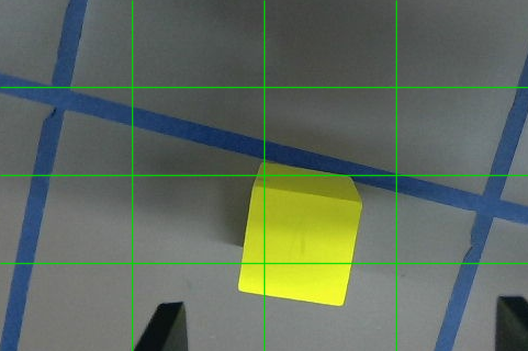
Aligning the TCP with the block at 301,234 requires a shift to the left.
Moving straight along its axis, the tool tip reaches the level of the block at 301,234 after 2 inches.
